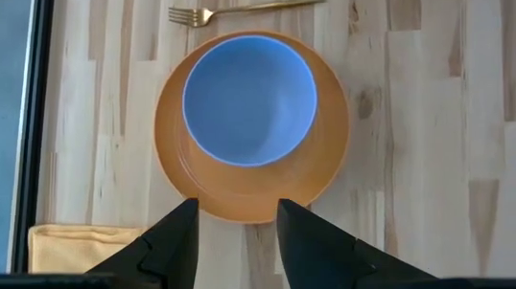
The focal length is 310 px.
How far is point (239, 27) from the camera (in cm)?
44.6
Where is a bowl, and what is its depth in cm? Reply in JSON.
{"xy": [249, 91], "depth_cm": 39.4}
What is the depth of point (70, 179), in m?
0.471
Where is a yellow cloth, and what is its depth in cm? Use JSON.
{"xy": [69, 247], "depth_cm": 43.8}
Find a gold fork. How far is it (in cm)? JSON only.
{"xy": [192, 17], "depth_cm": 45.9}
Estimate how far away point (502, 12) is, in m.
0.384
